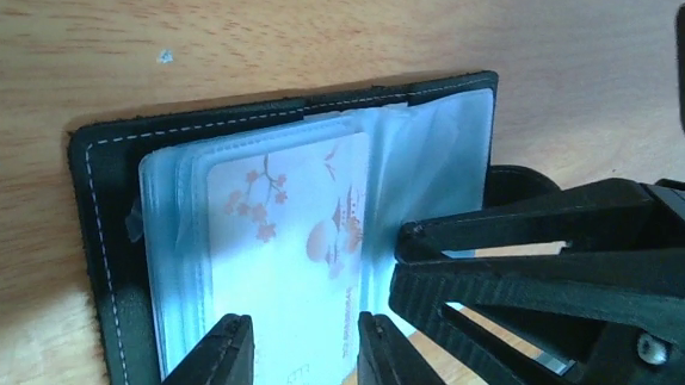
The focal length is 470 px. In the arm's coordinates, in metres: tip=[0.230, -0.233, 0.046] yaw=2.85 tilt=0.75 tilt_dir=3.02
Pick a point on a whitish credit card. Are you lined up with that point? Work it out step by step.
Whitish credit card: at (283, 237)
Going straight down, the gripper lands at: (234, 285)
Offset right in the image: about 0.015 m
Offset up in the image: about 0.008 m
Image right, in the arm's axes = (cos(yaw), sin(yaw)) = (cos(2.85), sin(2.85)) = (-0.958, 0.287)
Image up, in the arm's axes = (-sin(yaw), cos(yaw)) = (-0.287, -0.958)
Move = offset right * image right + offset up * image up = 0.015 * (-0.958, 0.287) + 0.008 * (-0.287, -0.958) = (-0.017, -0.003) m
Goal = tip + move = (0.230, -0.233) + (-0.017, -0.003) = (0.213, -0.236) m
Distance to move = sqrt((-0.017)^2 + (-0.003)^2) = 0.017 m
Lined up (within 0.02 m)? 0.017 < 0.02, so yes
